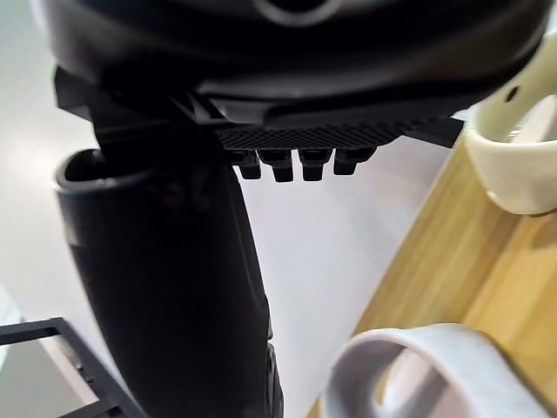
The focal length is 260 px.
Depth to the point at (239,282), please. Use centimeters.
6.3 cm
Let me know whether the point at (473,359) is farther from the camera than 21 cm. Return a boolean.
False
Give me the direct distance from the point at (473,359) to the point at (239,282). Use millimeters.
98 mm
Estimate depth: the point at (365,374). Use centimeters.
12.9 cm
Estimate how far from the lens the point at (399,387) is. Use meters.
0.135 m
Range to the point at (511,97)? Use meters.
0.134 m
